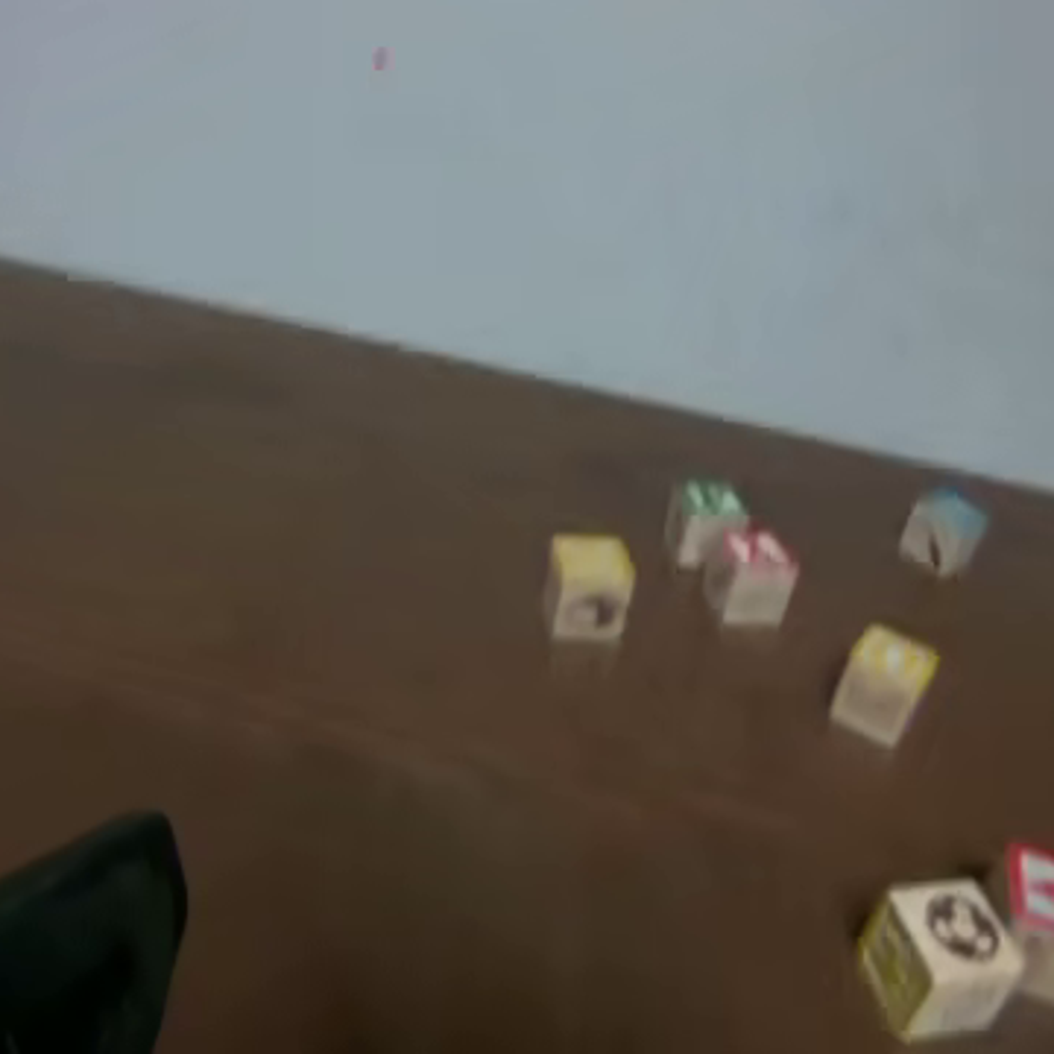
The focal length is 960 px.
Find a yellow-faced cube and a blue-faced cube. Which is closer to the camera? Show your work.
Yellow-faced cube: at (592, 572), depth ≈ 38.1 cm
Blue-faced cube: at (944, 528), depth ≈ 49.2 cm
Compare the depths: 38.1 < 49.2
Closer: yellow-faced cube
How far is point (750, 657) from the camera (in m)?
0.41
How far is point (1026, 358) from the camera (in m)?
0.58
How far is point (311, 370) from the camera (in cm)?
55.5
